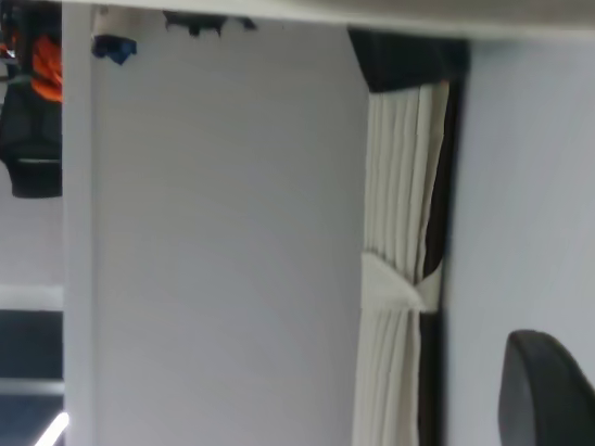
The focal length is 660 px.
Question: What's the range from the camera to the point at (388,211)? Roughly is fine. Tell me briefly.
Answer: It's roughly 139 centimeters from the lens.

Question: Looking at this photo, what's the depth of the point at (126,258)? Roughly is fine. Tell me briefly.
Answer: It's 167 centimeters away.

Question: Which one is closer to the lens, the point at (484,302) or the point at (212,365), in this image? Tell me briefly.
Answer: The point at (484,302), it seems.

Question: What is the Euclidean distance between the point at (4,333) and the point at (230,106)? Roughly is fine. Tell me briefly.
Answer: I get 596 centimeters.

